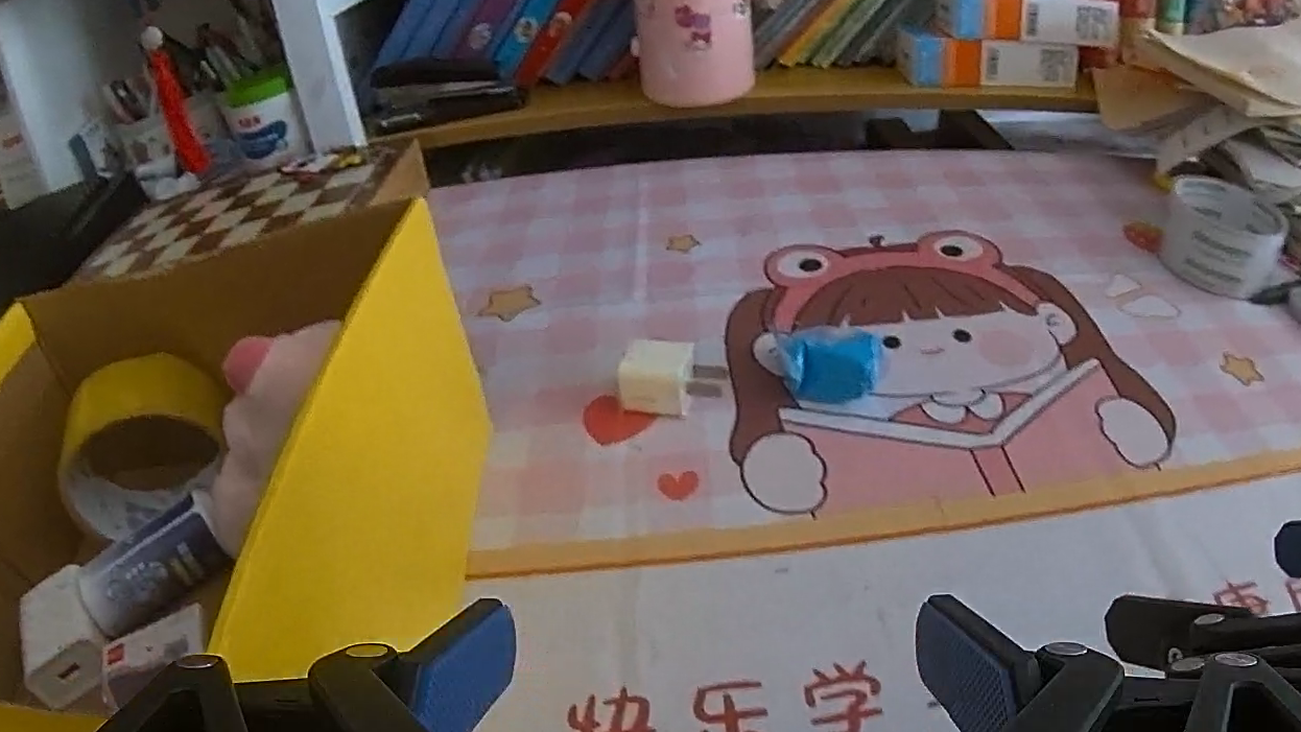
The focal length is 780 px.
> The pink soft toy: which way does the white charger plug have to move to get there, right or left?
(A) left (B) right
A
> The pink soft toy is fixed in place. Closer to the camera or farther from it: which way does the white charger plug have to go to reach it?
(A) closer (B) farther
A
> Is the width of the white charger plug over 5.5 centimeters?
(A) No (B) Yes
A
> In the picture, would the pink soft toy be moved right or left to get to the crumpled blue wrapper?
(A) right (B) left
A
